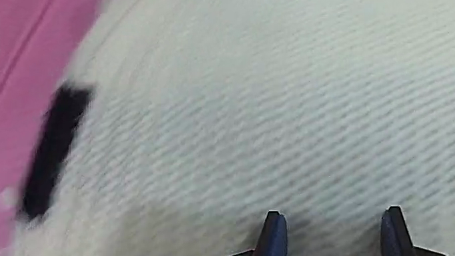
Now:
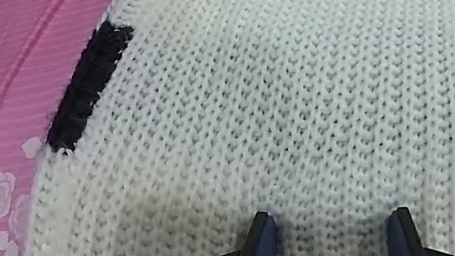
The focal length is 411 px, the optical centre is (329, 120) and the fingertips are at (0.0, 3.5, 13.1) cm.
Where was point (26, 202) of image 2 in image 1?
[7, 254]
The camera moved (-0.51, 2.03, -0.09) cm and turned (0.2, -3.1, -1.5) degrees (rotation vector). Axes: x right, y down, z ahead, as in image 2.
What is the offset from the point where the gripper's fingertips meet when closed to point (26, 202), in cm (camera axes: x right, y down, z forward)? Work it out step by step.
Match in image 1: (7, 254)
Lens distortion: too large to triangulate
Estimated depth ≈ 13.8 cm
Right of the camera ≈ -13.0 cm
Down from the camera ≈ 3.5 cm
Offset = (right, down, depth) - fingertips = (-13.0, 3.5, 13.8) - (0.0, 3.5, 13.1) = (-13.0, 0.0, 0.7) cm
Between the fingers? no
